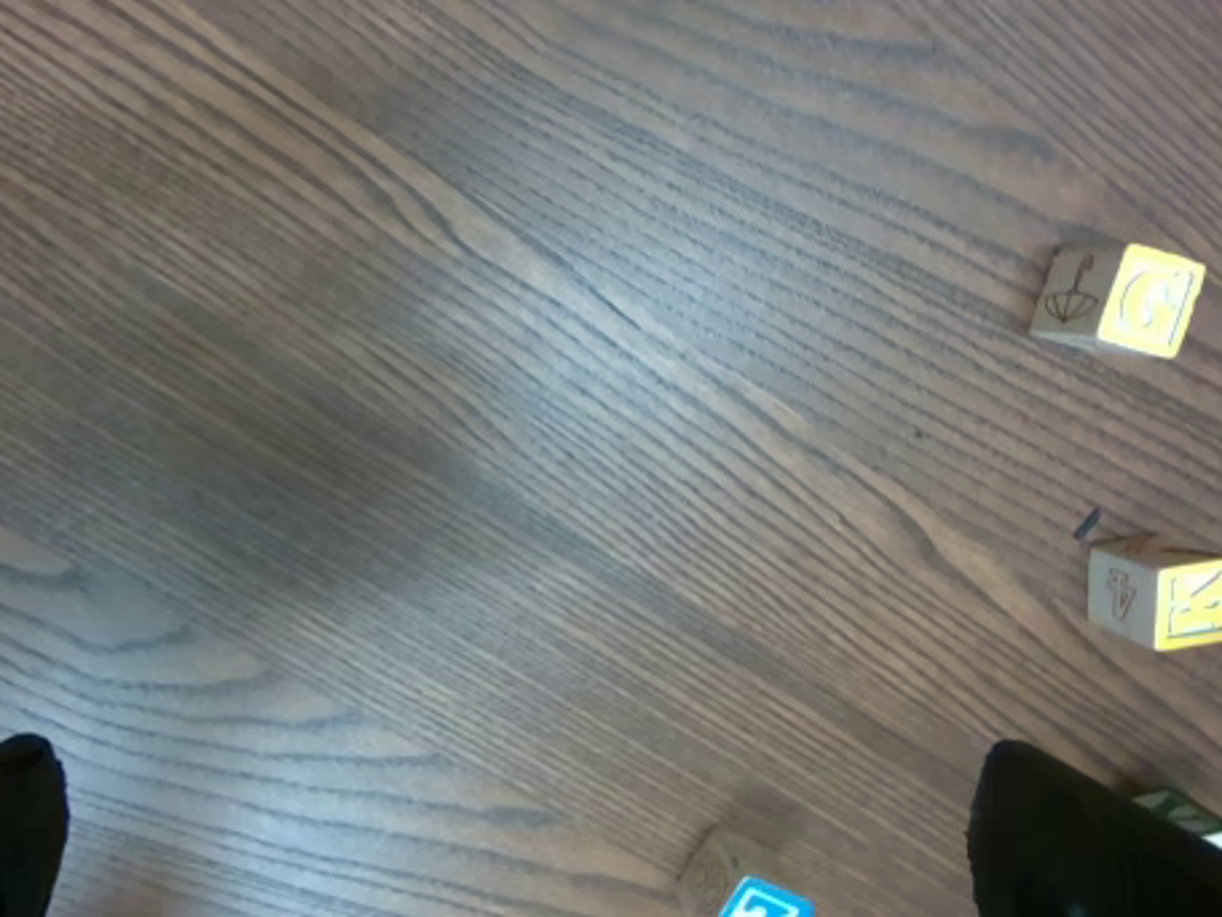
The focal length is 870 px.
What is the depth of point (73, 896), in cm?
29.5
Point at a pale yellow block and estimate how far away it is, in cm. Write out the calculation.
Position in the image: (1161, 588)
Edge pixels: (1164, 548), (1164, 650)
Span in the image = 650 - 548 = 102 px
Actual span ~ 3.5 cm
Depth = focal length * actual span / span in the image = 870 * 3.5 / 102 = 29.9 cm
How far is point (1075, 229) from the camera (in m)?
0.29
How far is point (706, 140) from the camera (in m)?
0.27
